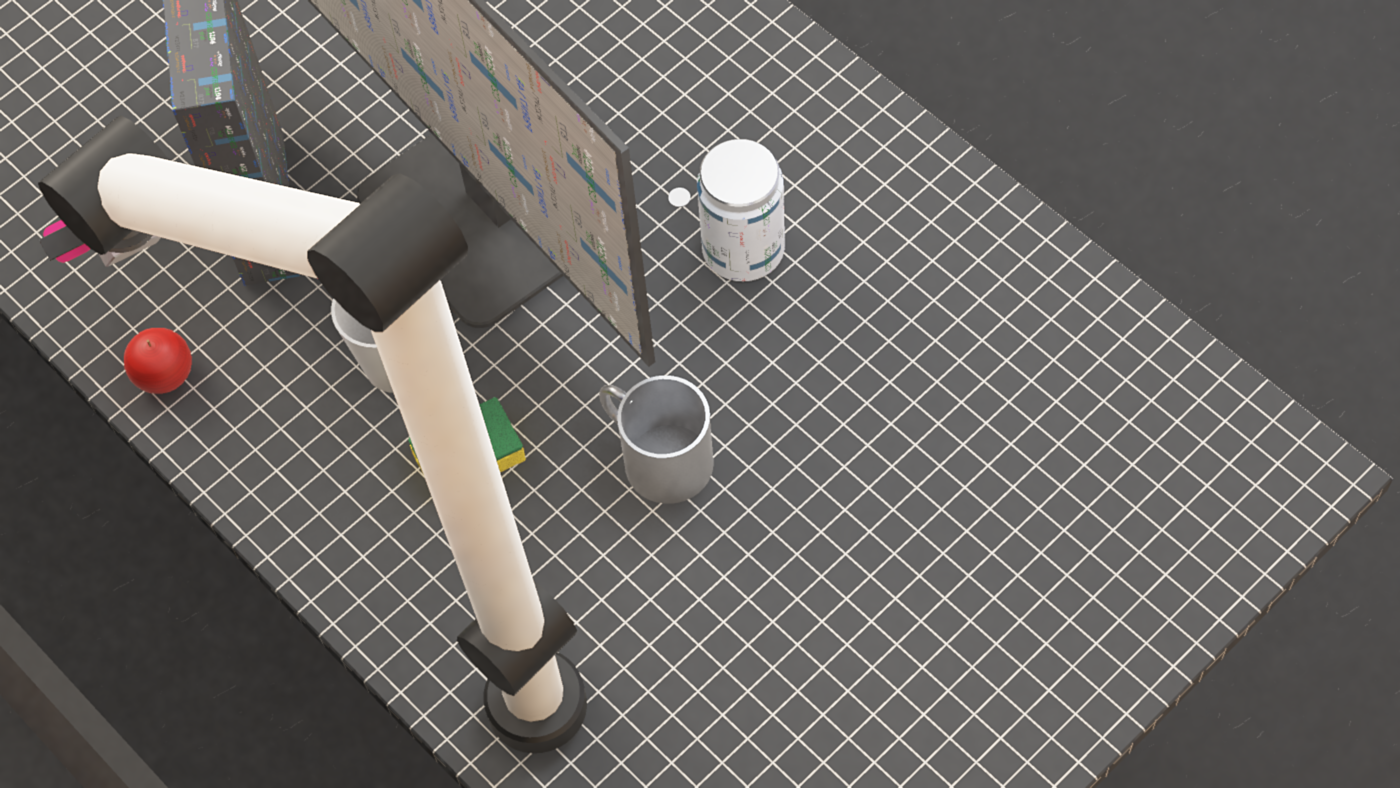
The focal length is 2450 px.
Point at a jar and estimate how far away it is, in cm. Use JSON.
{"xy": [741, 210], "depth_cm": 231.8}
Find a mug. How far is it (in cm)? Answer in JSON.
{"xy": [663, 437], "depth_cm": 235.2}
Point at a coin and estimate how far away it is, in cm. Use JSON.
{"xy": [679, 197], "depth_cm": 248.1}
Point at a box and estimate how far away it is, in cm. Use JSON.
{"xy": [224, 102], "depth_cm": 218.8}
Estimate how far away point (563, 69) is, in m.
2.56
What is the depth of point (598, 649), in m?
2.26
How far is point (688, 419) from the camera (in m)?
2.34
